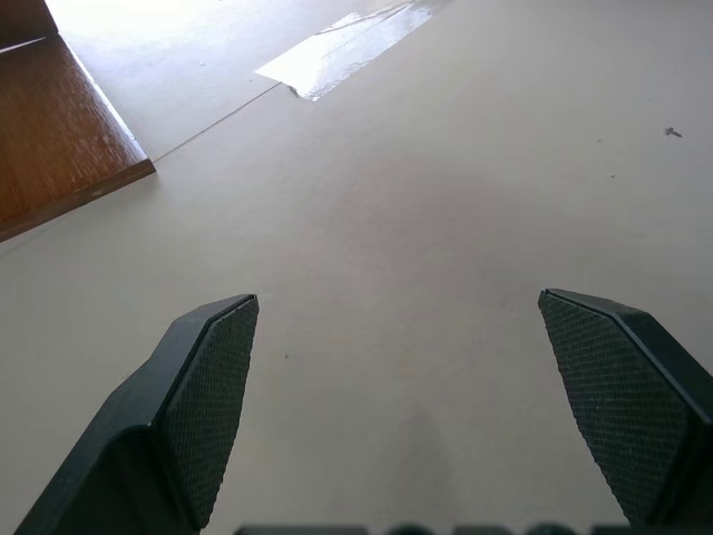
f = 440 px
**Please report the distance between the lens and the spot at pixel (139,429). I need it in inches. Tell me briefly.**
In this image, the depth of the spot at pixel (139,429) is roughly 2.3 in.

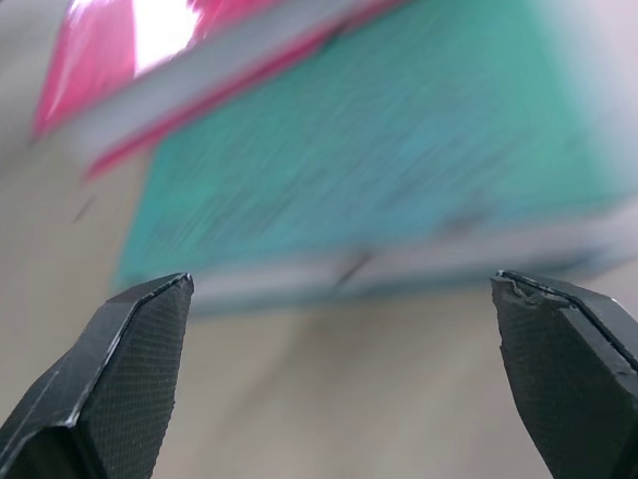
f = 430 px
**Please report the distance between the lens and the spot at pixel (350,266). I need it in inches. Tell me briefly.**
In this image, the depth of the spot at pixel (350,266) is roughly 5.8 in.

